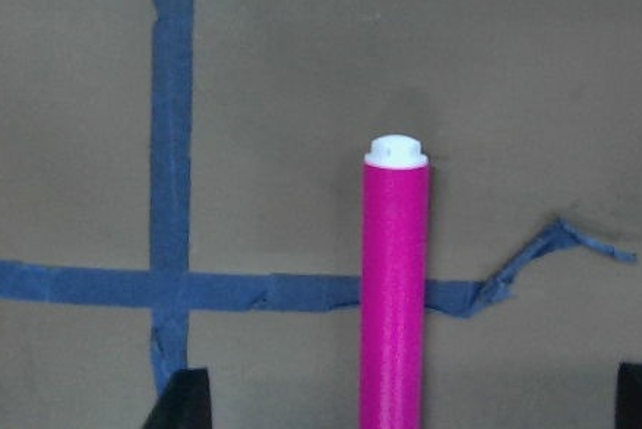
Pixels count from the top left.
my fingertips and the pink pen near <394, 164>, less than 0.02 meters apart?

no

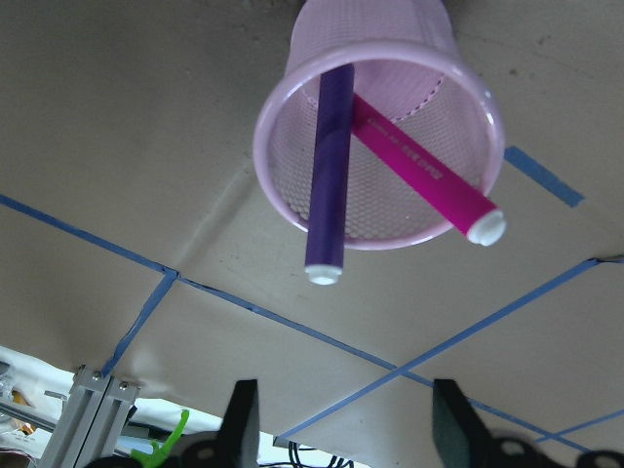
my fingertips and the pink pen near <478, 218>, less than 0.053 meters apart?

no

